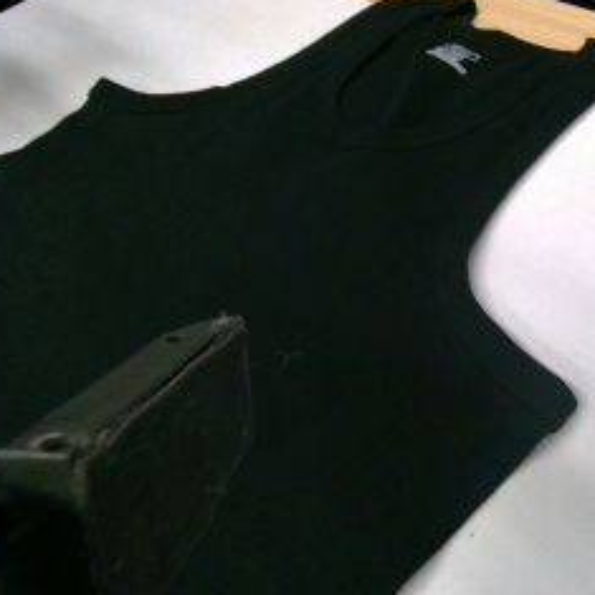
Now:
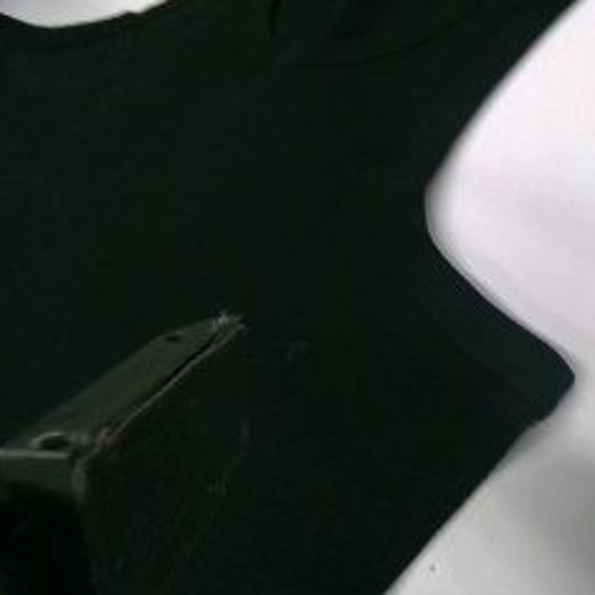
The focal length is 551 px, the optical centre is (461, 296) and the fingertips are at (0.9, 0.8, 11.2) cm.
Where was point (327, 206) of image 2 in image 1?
[390, 263]
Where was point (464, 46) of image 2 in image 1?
[497, 142]
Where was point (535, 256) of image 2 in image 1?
[550, 313]
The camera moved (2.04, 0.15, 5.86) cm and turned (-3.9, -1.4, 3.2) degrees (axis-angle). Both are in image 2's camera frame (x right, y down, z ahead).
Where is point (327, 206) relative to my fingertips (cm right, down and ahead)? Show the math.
In image 1: (390, 263)
Lens distortion: small
Corrected for the turn = (390, 263) rotated by (3.9, 1.4, -3.2) degrees = (400, 229)
Disparity in x = 400 - 327 = 73 px
Pixels from centre = 400 - 461 = -61 px
Depth = (focal length * move right - pixels from centre * move ahead) / disparity = (551 * 2.04 - (-61) * 5.86) / 73 = (1124.04 - (-357.46)) / 73 = 1481.5 / 73 = 20.3 cm
Right of the camera = (x - centre x) * depth / focal length = (327 - 461) * 20.3 / 551 = -4.9 cm
Down from the camera = (y - centre y) * depth / focal length = (206 - 296) * 20.3 / 551 = -3.3 cm
Offset = (right, down, depth) - fingertips = (-4.9, -3.3, 20.3) - (0.9, 0.8, 11.2) = (-5.8, -4.1, 9.1) cm
Between the fingers? no
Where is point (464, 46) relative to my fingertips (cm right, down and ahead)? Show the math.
In image 1: (497, 142)
Lens distortion: small
Corrected for the turn = (497, 142) rotated by (3.9, 1.4, -3.2) degrees = (502, 98)
Disparity in y = 98 - 46 = 52 px
Pixels from centre = 98 - 296 = -198 px
Depth = (focal length * move down - pixels from centre * move ahead) / disparity = (551 * 0.15 - (-198) * 5.86) / 52 = (82.65 - (-1160.28)) / 52 = 1242.93 / 52 = 23.9 cm
Right of the camera = (x - centre x) * depth / focal length = (464 - 461) * 23.9 / 551 = 0.1 cm
Down from the camera = (y - centre y) * depth / focal length = (46 - 296) * 23.9 / 551 = -10.8 cm
Offset = (right, down, depth) - fingertips = (0.1, -10.8, 23.9) - (0.9, 0.8, 11.2) = (-0.8, -11.6, 12.7) cm
Between the fingers? no
